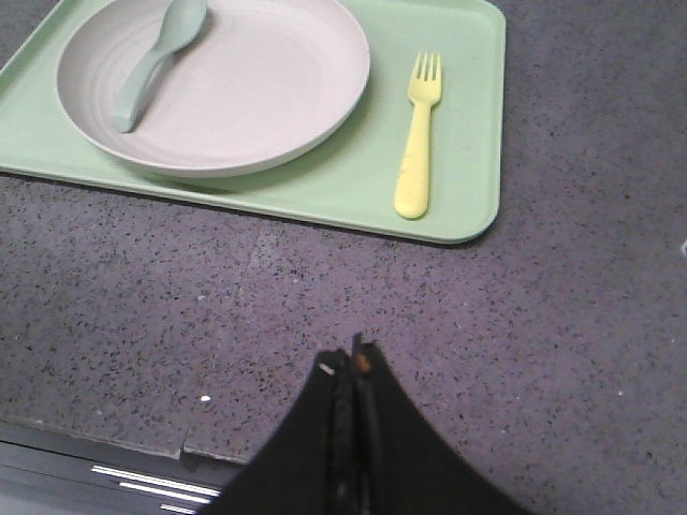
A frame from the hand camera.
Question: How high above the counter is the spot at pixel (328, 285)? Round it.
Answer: 0 inches

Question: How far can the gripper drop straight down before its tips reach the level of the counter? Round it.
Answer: 6 inches

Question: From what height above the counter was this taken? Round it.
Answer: 11 inches

